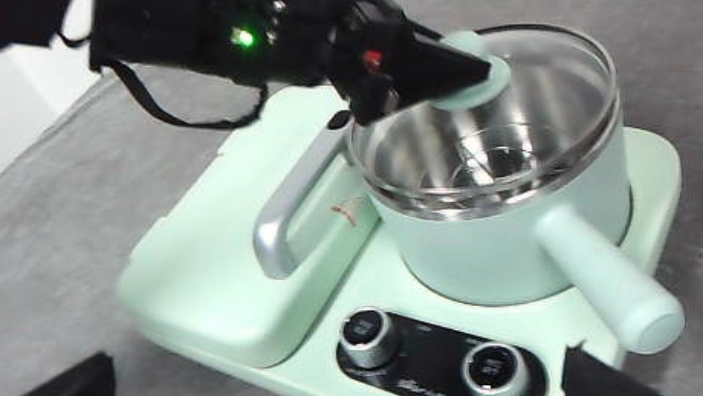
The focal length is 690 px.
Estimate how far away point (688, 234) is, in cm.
46.8
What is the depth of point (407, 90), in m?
0.38
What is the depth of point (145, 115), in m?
0.89
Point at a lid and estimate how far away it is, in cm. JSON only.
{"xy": [445, 159], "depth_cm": 42.5}
